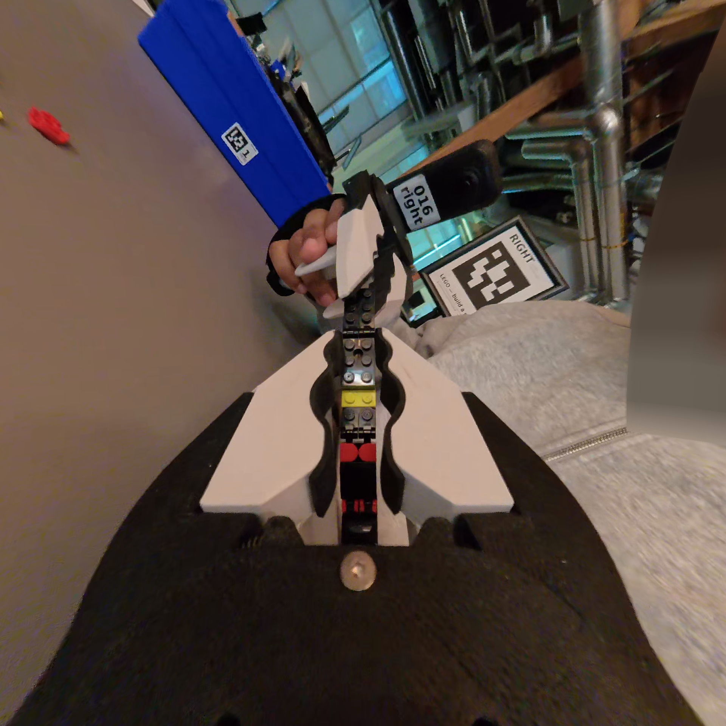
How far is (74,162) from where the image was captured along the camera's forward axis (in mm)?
169

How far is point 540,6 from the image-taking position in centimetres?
211.2

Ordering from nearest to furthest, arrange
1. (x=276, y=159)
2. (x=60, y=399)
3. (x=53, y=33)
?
(x=60, y=399) → (x=53, y=33) → (x=276, y=159)

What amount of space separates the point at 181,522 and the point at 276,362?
8.23 inches

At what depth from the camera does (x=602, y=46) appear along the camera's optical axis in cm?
194.7

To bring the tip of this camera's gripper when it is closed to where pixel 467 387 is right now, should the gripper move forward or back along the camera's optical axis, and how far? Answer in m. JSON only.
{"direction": "forward", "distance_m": 0.162}

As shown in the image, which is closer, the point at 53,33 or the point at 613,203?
the point at 53,33

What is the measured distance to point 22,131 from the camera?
148 mm

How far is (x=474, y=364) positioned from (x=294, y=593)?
0.308 meters

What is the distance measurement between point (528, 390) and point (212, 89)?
0.516 metres

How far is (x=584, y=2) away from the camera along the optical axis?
183.8cm

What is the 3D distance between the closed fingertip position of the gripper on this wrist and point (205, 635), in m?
0.124

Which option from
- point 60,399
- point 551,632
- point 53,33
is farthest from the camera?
point 53,33

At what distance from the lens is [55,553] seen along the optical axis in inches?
3.42

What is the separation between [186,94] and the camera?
383 mm

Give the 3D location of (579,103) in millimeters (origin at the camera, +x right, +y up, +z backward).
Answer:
(1795, 2151, -2521)

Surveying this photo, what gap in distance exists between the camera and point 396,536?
21.8cm

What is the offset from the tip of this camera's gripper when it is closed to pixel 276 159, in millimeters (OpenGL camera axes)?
(-124, 278, -285)

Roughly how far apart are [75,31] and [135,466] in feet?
1.153

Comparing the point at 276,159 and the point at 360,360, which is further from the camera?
the point at 276,159

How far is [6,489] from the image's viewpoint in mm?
85

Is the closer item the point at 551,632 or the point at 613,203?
the point at 551,632

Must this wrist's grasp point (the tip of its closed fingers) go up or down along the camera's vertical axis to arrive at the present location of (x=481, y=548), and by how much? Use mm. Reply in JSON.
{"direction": "down", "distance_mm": 49}

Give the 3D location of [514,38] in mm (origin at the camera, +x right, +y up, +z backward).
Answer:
(1518, 3266, -3061)

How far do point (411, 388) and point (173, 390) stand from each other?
0.123m

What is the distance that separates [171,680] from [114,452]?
0.101 meters

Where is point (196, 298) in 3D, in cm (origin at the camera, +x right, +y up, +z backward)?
(-11.3, 4.4, -20.7)
